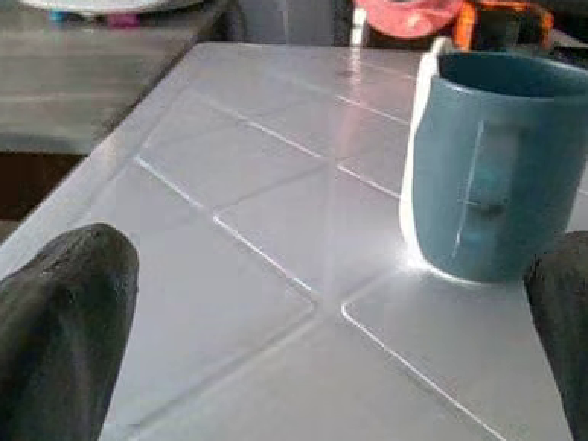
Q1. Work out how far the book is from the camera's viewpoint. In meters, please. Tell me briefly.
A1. This photo doesn't show any book.

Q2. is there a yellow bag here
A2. no

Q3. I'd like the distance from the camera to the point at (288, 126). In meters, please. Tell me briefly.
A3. That's 0.476 meters.

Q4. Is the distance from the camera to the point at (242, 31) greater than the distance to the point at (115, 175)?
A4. yes

